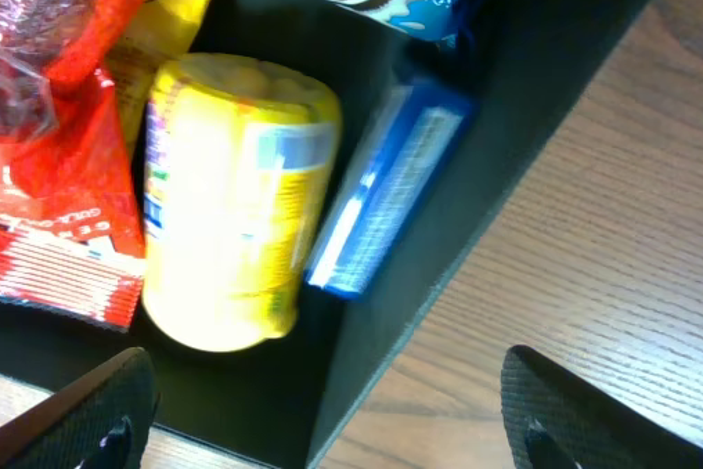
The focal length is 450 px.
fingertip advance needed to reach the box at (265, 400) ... 4.9 centimetres
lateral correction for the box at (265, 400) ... left
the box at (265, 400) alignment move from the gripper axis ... left: 2.1 centimetres / down: 5.7 centimetres
